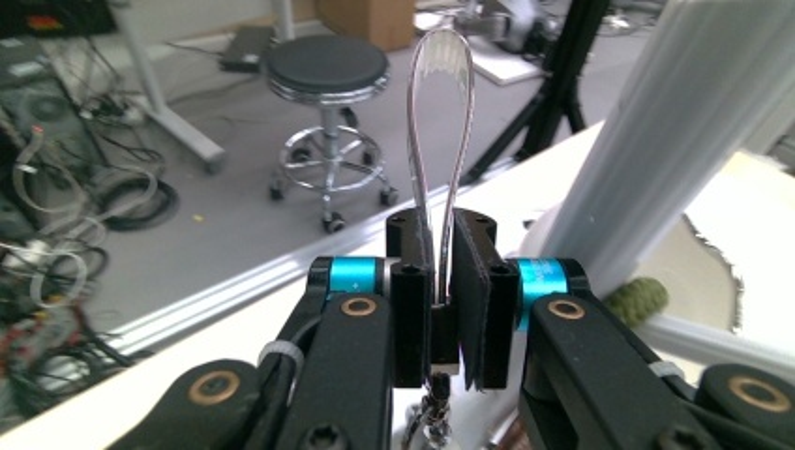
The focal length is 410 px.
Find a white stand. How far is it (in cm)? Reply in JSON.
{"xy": [167, 117], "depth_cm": 145.9}
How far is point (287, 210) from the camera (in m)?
1.271
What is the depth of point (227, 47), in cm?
194.2
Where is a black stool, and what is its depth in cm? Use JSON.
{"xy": [327, 70], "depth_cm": 99.0}
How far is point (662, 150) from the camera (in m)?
0.061
